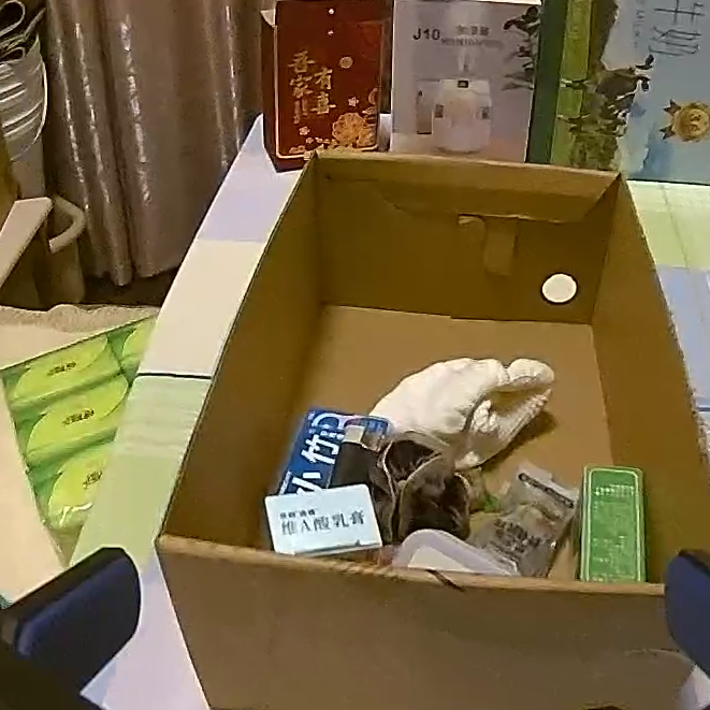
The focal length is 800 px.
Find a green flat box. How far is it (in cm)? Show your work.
Pixel: (611, 524)
Endpoints: (579, 525), (645, 525)
Apparent span = 645 − 579 = 66 px
True span ≈ 3.2 cm
Distance from the camera = focal length × true span ÷ apparent span = 800 × 3.2 ÷ 66 = 38.8 cm
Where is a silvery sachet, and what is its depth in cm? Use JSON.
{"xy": [523, 524], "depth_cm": 42.0}
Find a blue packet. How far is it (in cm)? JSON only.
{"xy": [319, 457], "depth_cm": 44.0}
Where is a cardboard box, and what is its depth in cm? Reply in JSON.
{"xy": [426, 648], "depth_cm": 29.4}
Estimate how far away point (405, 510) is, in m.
0.404
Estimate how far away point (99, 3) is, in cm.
151.7
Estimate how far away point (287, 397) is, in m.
0.500
